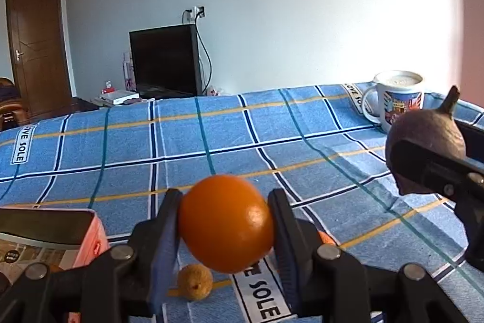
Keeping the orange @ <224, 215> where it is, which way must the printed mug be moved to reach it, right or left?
left
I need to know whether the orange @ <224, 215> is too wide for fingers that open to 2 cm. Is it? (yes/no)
yes
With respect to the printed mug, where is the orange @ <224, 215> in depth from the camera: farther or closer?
closer
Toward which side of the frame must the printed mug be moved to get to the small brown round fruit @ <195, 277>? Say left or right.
left
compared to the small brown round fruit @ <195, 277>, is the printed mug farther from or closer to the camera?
farther
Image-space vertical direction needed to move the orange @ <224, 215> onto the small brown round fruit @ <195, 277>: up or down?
down
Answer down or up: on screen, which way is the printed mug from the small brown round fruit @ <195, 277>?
up
